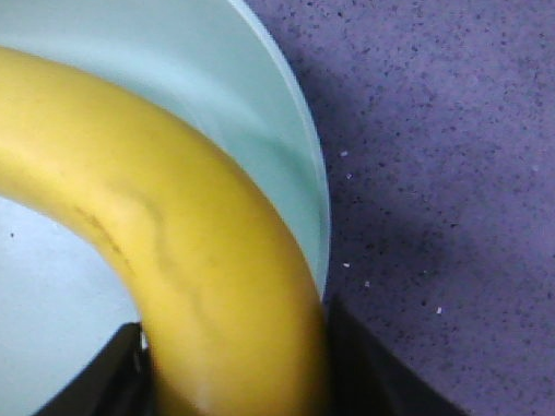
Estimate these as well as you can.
Which way should the wrist camera pan, left or right, to push the green bowl located at (2, 302) out of the image soonest?
(A) left
(B) right
=> B
If the two vertical halves of the frame changed places, would the part of the green bowl located at (2, 302) be found to the right of the centre line?
(A) yes
(B) no
=> A
